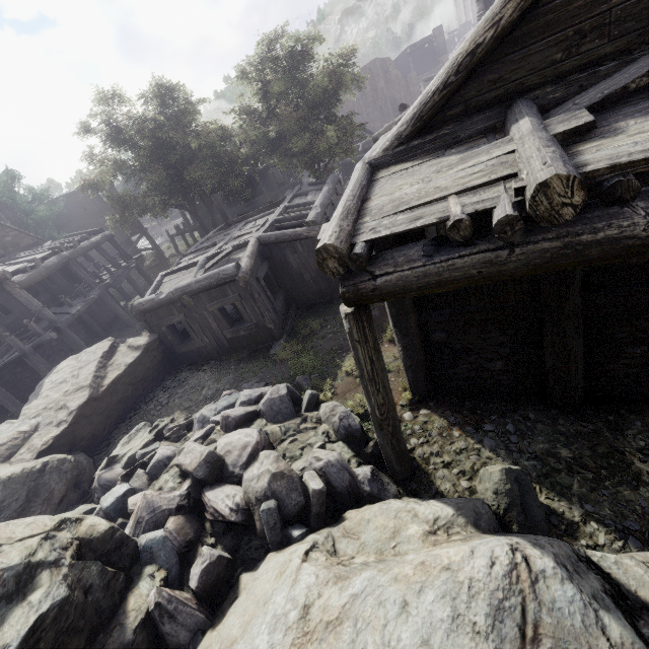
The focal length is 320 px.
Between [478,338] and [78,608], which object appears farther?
[478,338]

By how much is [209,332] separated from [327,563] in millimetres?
9203

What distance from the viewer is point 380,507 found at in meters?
4.69

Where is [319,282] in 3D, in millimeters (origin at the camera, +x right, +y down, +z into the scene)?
(-178, -1639, 12641)

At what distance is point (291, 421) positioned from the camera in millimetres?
7070

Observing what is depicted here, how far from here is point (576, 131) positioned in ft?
10.6

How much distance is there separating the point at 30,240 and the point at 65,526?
21089mm

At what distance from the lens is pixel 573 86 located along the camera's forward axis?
3.87 metres

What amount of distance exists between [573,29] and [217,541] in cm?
837

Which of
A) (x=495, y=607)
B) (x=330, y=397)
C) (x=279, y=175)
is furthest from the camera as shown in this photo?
(x=279, y=175)

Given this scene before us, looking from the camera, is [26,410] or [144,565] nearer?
[144,565]

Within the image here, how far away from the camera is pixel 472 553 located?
308 cm

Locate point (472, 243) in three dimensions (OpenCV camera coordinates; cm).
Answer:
(149, -82, 329)

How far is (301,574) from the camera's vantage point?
389 centimetres

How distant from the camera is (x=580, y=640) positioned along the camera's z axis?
2604 mm

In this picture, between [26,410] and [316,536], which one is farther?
[26,410]

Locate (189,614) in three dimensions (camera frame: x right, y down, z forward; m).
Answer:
(-1.79, 3.84, 4.30)

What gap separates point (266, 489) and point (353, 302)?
3.39m

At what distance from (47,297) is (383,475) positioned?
20.1 m

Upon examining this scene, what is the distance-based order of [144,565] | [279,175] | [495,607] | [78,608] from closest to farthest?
[495,607]
[78,608]
[144,565]
[279,175]

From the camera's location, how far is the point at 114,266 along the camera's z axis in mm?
21812

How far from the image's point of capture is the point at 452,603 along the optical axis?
2830 millimetres

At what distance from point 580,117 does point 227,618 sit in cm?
707
